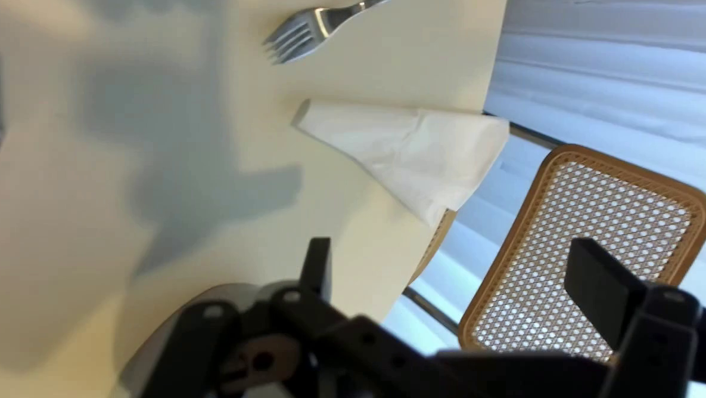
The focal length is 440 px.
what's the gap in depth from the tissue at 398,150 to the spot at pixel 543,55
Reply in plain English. The spot at pixel 543,55 is 74.2 cm farther back.
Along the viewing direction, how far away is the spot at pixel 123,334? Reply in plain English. 34.6 cm, roughly.
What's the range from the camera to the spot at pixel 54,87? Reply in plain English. 26.5 cm.
